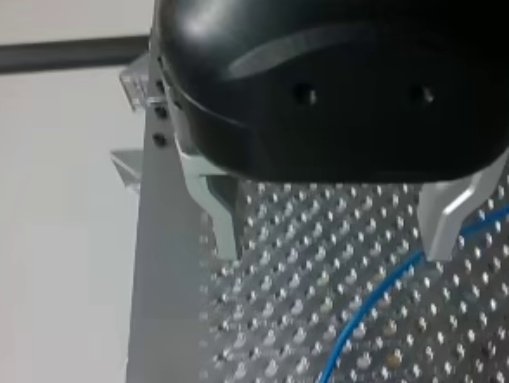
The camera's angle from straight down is 36 degrees.
